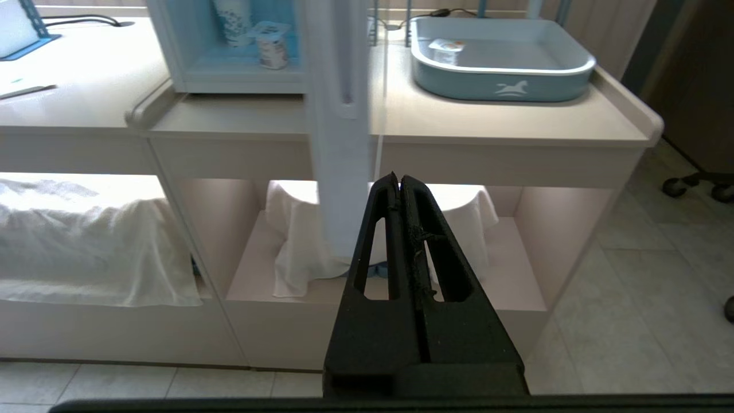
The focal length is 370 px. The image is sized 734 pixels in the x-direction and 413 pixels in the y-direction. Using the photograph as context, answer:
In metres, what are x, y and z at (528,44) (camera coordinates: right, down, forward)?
(0.400, -0.402, 0.904)

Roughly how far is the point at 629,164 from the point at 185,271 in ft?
3.258

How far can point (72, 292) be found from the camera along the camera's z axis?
0.955 metres

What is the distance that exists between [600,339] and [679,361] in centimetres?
25.8

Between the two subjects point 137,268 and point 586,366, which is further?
point 586,366

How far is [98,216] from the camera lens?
3.006 feet

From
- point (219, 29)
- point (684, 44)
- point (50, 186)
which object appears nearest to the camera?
point (219, 29)

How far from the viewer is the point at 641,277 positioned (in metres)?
1.468

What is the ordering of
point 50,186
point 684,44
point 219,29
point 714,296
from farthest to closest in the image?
point 684,44 → point 714,296 → point 50,186 → point 219,29

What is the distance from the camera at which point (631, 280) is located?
145.9cm

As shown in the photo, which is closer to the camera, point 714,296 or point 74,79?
point 74,79

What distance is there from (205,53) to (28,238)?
0.724 metres

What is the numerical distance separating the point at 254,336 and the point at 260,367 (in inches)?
8.14

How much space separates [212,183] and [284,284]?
314 millimetres

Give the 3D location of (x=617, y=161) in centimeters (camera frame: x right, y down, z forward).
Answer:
(41.6, -7.6, 60.6)

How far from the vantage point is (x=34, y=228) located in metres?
0.939

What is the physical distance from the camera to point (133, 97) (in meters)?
0.694

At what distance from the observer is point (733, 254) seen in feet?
5.101

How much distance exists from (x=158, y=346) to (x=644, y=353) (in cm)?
160.6

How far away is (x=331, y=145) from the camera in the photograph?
0.955ft

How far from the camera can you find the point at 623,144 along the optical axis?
1.910 feet

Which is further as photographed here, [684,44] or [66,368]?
[684,44]

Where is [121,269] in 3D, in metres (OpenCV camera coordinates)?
(-0.637, 0.161, 0.953)
